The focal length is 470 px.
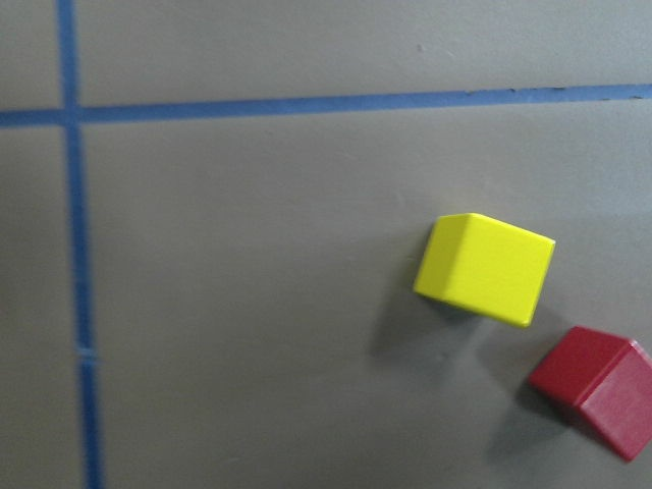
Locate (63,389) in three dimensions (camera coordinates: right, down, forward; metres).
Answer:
(-0.146, 0.079, 0.263)

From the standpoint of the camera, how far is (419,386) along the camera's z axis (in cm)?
29.2

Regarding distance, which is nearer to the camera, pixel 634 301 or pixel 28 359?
pixel 28 359

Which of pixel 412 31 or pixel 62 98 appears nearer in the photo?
pixel 62 98

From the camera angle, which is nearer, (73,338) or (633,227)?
(73,338)

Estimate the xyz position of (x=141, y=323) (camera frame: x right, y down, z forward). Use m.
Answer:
(-0.105, 0.043, 0.270)

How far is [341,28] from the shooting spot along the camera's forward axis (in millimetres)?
288

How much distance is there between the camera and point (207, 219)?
10.84 inches

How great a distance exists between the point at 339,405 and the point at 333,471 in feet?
0.13

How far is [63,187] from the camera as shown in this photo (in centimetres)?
26.4

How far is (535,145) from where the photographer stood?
0.30 meters

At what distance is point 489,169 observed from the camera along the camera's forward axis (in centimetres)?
30.0

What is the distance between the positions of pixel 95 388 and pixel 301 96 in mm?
206

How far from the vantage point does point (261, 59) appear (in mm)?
281

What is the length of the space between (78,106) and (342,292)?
7.27 inches

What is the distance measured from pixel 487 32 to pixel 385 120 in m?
0.09

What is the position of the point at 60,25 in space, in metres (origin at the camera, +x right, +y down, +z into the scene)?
(-0.150, -0.125, 0.265)

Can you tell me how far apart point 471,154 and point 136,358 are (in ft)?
0.77

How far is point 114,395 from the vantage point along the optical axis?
267 mm

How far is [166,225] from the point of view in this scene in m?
0.27

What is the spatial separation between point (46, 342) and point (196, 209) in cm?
11.0
